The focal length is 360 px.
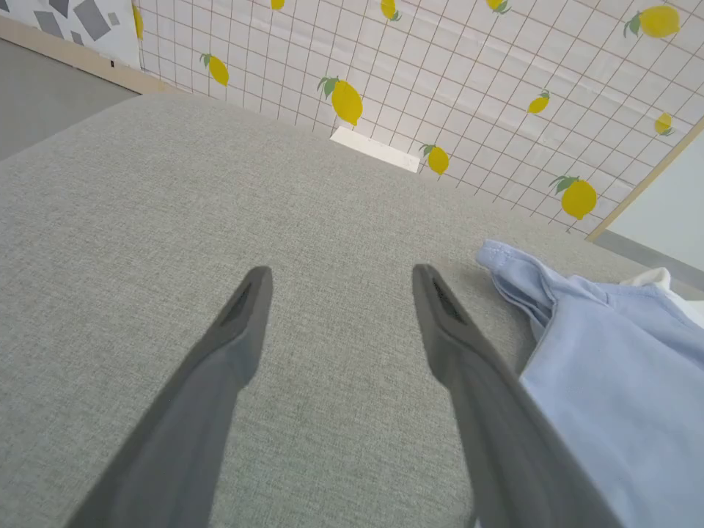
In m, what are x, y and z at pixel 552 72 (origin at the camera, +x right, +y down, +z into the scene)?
(0.389, -0.373, 0.696)

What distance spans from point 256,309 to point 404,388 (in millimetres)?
133

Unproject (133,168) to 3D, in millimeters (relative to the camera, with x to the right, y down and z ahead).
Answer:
(-169, -74, 263)

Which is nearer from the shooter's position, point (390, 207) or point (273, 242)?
point (273, 242)

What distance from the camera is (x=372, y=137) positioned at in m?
0.871

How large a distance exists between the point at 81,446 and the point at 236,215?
0.530ft

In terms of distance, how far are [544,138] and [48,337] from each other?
0.888m

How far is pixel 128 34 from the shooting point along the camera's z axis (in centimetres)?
82.9

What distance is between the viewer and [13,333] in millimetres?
162

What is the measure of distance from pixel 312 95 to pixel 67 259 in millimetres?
756

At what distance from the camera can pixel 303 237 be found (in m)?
0.255

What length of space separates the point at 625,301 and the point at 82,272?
384 millimetres

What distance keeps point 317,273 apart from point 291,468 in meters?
0.114

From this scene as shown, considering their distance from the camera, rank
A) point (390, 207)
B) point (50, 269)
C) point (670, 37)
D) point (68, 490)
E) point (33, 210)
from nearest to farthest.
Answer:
point (68, 490) < point (50, 269) < point (33, 210) < point (390, 207) < point (670, 37)

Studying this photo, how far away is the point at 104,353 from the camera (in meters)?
0.168

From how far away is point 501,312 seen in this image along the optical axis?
0.858 ft

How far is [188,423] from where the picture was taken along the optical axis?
0.063 metres

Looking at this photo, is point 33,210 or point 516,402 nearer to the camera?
point 516,402

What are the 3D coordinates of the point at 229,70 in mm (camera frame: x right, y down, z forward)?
(-298, -476, 838)

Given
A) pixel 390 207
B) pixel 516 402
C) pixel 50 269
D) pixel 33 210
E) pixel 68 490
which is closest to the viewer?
pixel 516 402

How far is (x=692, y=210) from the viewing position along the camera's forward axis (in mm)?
988

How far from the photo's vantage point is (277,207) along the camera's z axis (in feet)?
0.889

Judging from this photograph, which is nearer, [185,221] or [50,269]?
[50,269]
